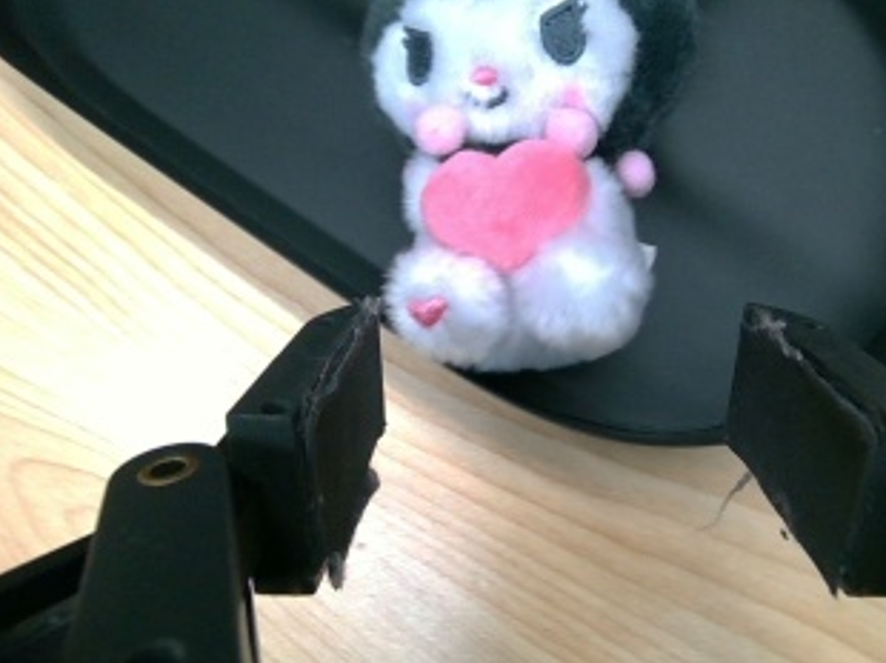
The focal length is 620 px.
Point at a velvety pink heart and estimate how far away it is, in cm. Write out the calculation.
Location: (507, 201)
Edges: (444, 245), (565, 148)
Apparent span = √((565 - 444)² + (245 - 148)²) = 155 px
Real span ≈ 2.9 cm
Depth = focal length · real span / apparent span = 620 · 2.9 / 155 = 11.6 cm
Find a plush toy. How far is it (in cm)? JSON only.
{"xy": [533, 70], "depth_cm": 12.2}
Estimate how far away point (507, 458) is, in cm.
16.0
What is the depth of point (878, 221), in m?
0.157
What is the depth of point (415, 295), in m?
0.116
